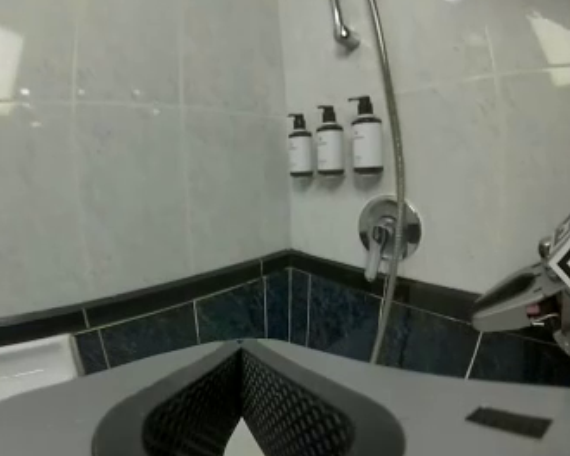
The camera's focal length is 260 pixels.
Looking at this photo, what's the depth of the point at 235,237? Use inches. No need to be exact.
27 inches
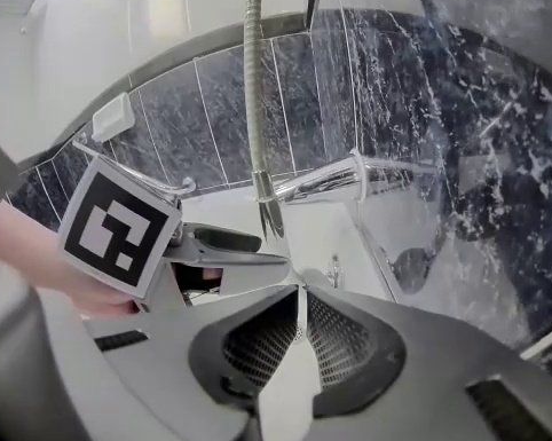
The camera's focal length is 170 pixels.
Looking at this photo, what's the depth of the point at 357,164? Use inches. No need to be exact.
8 inches
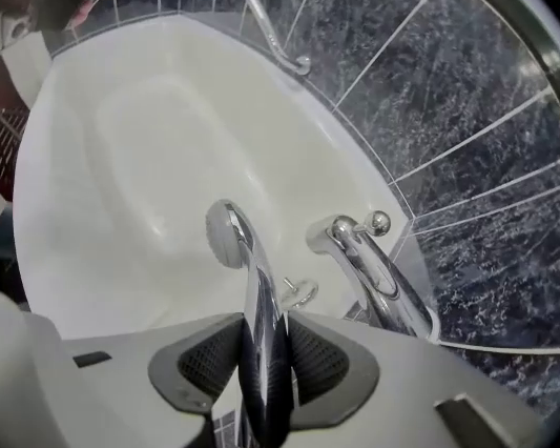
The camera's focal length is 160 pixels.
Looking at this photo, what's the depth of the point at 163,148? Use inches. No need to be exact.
13 inches
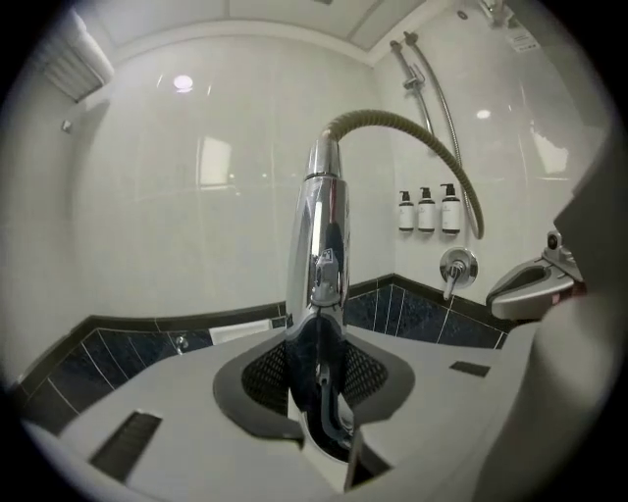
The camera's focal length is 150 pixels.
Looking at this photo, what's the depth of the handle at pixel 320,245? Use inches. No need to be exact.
3 inches
